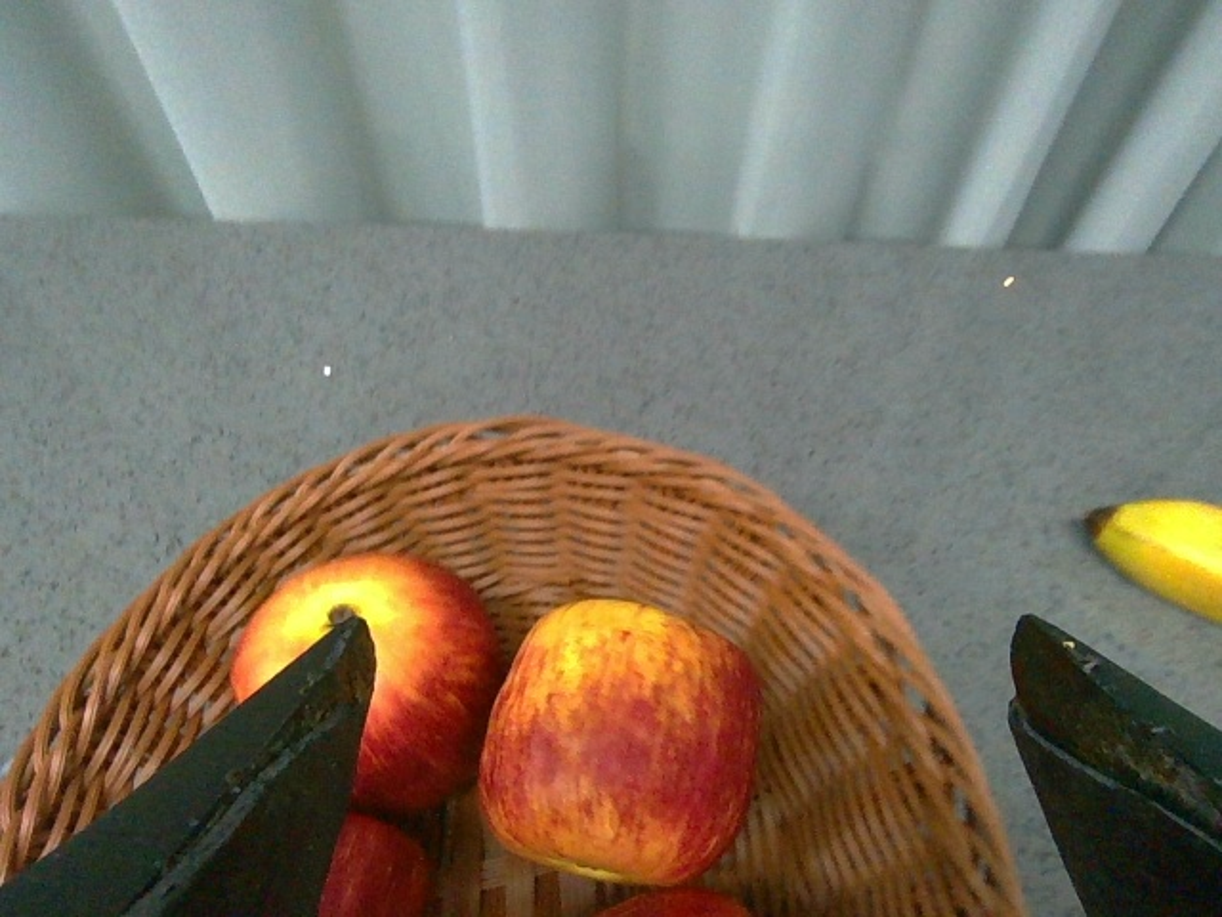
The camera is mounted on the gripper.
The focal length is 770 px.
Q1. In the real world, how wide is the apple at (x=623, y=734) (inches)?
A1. about 2.7 in

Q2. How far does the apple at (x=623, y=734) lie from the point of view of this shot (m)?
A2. about 0.175 m

